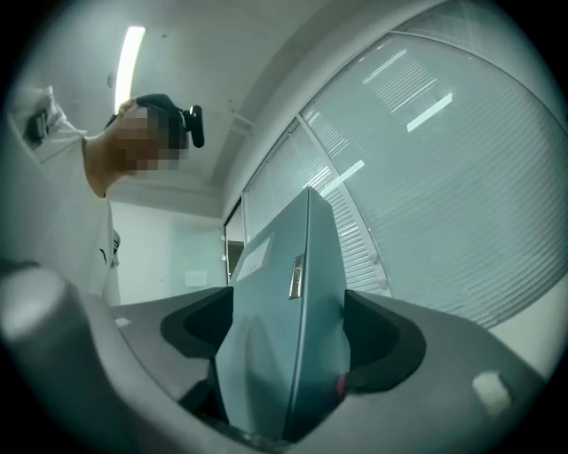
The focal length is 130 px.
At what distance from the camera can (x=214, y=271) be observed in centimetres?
181.3

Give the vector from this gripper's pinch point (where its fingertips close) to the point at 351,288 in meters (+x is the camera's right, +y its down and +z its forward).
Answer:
(0.281, 0.214, 0.392)

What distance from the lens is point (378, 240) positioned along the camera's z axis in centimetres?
44.4

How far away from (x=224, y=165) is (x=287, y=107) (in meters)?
1.671

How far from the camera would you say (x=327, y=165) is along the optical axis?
26.84 inches

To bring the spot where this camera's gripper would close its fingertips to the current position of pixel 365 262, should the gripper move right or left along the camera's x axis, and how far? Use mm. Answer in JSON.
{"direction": "right", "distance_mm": 323}

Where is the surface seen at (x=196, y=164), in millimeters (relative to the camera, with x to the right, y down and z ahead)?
(-1625, -1110, 2064)

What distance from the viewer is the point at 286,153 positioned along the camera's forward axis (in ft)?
3.409

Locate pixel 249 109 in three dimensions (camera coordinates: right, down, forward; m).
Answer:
(-0.499, -1.618, 1.496)

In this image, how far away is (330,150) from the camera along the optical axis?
26.43 inches

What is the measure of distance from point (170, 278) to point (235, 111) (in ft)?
8.009

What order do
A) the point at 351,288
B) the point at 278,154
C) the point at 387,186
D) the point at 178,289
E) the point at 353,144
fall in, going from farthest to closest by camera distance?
the point at 178,289 > the point at 278,154 > the point at 353,144 > the point at 351,288 > the point at 387,186

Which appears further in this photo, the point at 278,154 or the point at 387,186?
the point at 278,154

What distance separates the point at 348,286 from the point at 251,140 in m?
2.051

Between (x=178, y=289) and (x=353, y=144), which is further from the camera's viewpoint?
(x=178, y=289)

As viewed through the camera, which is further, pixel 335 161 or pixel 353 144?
pixel 335 161

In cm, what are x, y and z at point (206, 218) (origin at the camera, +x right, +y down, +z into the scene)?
(-137.8, -11.4, 213.3)

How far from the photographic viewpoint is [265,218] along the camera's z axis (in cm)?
114.5

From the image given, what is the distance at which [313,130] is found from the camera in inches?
31.28

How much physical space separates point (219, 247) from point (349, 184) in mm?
2088

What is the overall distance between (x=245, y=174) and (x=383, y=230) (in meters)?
1.669

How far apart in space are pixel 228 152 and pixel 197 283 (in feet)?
7.022

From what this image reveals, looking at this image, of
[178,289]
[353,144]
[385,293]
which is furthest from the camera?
[178,289]

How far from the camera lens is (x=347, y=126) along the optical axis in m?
0.587

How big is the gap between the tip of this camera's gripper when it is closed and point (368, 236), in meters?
0.486

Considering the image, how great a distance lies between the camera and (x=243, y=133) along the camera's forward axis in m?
1.741

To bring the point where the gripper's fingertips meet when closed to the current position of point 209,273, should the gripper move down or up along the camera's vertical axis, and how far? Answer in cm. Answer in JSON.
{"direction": "down", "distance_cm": 66.4}
